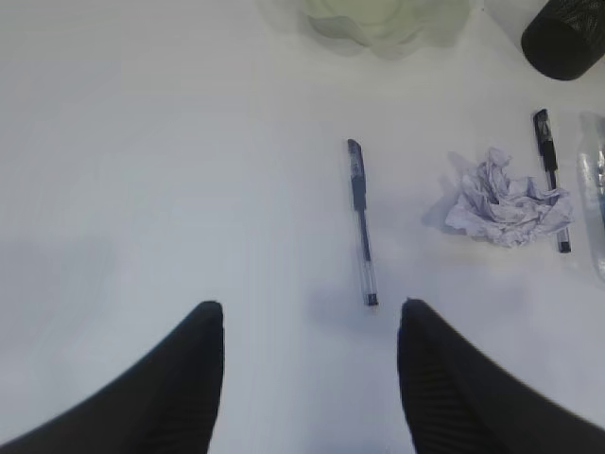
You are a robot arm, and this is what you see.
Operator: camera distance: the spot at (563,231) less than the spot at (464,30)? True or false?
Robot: True.
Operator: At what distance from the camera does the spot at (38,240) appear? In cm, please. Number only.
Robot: 35.7
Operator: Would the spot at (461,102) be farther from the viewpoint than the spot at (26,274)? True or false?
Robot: True.
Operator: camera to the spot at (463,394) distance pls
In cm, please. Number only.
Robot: 7.7
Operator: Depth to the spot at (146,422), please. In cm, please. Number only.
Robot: 6.9
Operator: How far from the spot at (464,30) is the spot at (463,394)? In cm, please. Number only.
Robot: 51.1
